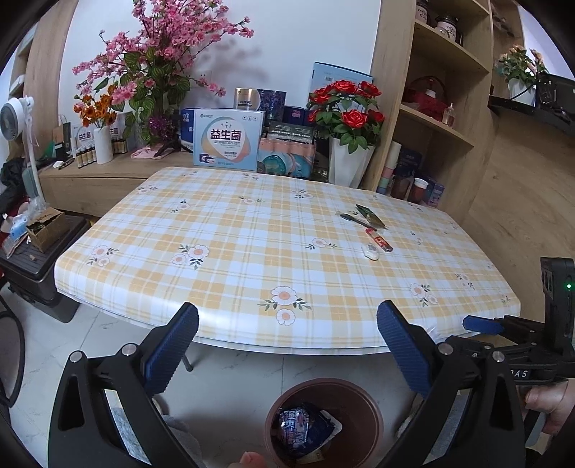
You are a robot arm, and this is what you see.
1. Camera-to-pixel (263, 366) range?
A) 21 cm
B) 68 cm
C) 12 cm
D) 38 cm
B
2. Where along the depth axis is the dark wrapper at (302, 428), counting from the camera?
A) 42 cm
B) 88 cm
A
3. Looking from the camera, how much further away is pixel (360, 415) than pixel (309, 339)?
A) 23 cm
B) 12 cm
B
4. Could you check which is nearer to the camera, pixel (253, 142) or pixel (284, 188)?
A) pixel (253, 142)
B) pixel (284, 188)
B
